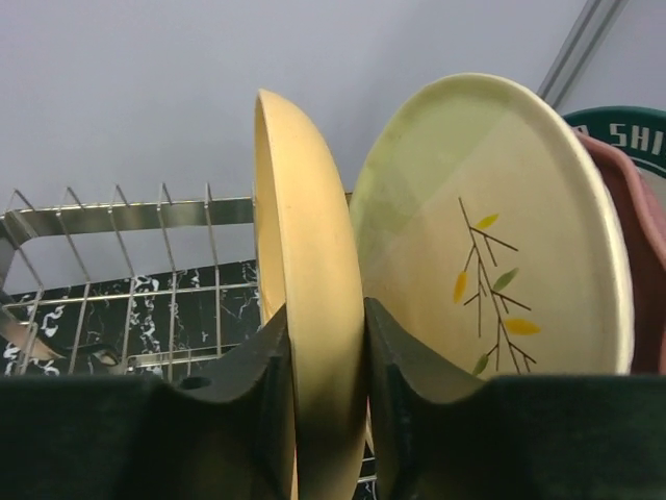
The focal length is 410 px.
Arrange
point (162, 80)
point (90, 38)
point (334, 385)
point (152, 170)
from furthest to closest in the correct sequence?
point (152, 170)
point (162, 80)
point (90, 38)
point (334, 385)

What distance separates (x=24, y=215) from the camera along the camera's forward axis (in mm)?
266

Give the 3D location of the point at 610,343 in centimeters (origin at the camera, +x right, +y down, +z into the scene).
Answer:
(7.9, 2.6, 11.6)

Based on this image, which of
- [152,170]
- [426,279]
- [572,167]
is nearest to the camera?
[572,167]

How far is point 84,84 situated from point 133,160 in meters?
0.104

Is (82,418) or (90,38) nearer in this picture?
(82,418)

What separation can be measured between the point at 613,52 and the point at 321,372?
593 mm

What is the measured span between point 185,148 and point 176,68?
0.105 meters

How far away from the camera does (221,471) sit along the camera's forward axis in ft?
0.180

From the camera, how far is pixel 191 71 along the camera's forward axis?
43.4cm

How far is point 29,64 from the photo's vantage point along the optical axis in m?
0.386

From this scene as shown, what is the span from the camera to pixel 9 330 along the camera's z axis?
0.283m

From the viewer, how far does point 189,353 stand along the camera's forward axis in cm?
59.3

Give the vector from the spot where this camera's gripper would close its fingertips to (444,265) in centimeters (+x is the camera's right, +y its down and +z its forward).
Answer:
(5.3, -1.4, 4.5)

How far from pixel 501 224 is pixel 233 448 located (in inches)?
5.44

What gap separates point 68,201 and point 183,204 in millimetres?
330

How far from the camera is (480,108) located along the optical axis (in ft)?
0.569

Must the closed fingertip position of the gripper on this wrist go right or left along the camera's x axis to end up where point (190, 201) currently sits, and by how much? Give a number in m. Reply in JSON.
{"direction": "left", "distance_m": 0.103}

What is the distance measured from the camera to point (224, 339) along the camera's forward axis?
2.048 ft

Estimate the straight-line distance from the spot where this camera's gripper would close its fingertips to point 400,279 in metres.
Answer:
0.096

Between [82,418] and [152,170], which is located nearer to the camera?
[82,418]

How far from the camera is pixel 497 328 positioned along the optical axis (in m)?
0.159

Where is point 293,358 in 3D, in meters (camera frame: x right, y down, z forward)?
(-0.011, 0.026, 0.100)

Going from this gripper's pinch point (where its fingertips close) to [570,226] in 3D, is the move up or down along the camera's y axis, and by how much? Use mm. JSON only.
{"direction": "up", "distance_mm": 28}

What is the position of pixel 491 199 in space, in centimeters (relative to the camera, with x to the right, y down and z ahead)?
(6.4, -2.3, 16.7)

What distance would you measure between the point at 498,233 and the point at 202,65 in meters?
0.392

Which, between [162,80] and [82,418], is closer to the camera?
[82,418]
